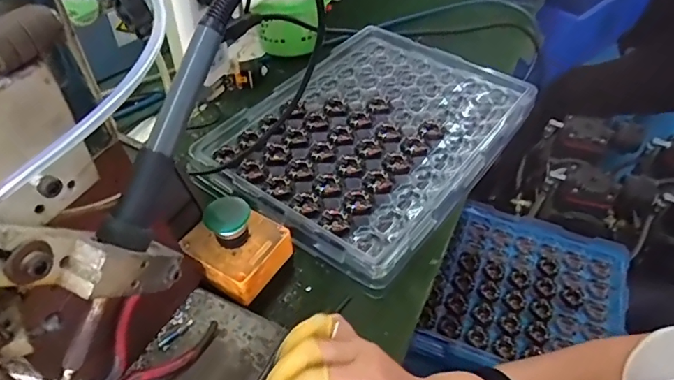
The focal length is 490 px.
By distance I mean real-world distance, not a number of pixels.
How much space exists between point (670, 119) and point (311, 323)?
4.230 ft

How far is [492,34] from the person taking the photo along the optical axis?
2.837ft

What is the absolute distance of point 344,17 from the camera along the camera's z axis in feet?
3.791

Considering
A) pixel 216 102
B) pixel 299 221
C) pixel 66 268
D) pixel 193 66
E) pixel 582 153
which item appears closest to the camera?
pixel 66 268

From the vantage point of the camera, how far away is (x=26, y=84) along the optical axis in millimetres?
173

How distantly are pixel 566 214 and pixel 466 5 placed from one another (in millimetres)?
417

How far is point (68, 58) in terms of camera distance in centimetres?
25.4

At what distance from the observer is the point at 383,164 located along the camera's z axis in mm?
554

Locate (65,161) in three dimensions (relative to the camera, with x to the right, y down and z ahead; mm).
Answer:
(-112, -12, 200)

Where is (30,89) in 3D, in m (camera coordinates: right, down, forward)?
(-0.111, -0.036, 0.175)

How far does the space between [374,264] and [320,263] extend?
6.4 cm

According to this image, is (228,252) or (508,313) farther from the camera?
(508,313)

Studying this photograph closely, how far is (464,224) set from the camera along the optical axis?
2.726 ft

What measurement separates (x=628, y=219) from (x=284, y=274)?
854mm

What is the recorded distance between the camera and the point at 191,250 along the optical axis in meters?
0.424

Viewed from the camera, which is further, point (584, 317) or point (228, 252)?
point (584, 317)

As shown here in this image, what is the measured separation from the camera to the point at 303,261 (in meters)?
0.493

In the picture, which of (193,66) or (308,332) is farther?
(308,332)

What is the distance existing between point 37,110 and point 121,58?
1.940ft

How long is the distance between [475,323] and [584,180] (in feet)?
1.146

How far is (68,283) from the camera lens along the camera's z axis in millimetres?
197

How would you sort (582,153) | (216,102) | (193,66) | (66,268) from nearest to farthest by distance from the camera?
(66,268), (193,66), (216,102), (582,153)

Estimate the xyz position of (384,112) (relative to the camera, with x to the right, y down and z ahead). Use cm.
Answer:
(6.0, -9.8, 61.9)
